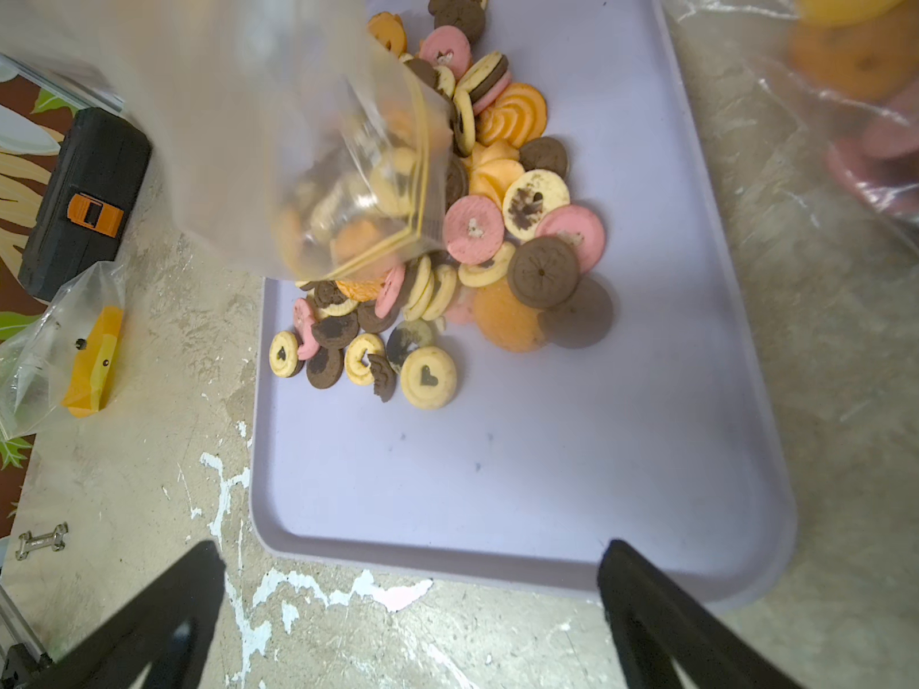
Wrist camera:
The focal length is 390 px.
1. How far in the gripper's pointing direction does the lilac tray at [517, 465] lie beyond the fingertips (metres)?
0.073 metres.
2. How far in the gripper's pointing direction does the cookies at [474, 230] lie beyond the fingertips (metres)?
0.131 metres.
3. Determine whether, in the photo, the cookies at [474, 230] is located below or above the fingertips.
Above.
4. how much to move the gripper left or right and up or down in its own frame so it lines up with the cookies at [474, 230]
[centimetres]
Right 3.1 centimetres, up 4.9 centimetres.
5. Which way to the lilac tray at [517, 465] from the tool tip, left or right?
Right.
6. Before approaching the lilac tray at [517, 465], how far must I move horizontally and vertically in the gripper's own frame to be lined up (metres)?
Right 0.048 metres, down 0.038 metres.
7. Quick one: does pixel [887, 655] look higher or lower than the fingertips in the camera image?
Lower.
